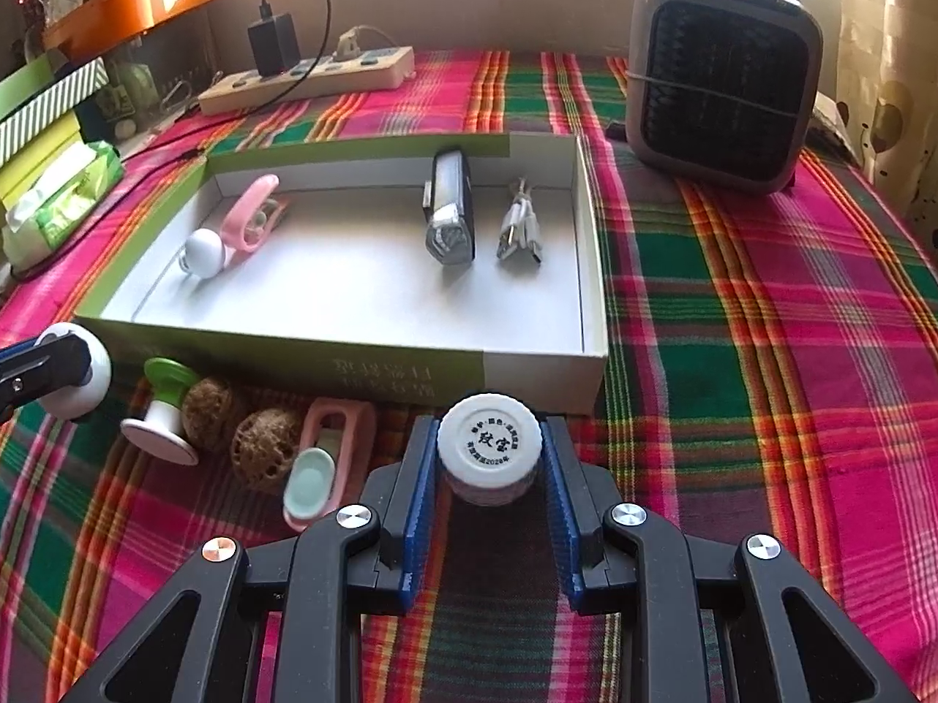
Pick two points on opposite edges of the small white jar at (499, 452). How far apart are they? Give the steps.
Actual size: about 2.6 cm
Opposite edges: (438, 436), (537, 462)
Size in the image = sqrt((537 - 438)^2 + (462 - 436)^2) = 102 px
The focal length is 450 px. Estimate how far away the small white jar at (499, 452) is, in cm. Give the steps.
Distance = focal length * actual size / size in the image = 450 * 2.6 / 102 = 11.5 cm
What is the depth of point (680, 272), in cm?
20.6
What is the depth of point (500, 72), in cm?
41.5
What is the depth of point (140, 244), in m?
0.20
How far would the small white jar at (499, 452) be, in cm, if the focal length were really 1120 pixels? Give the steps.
Distance = focal length * actual size / size in the image = 1120 * 2.6 / 102 = 28.5 cm
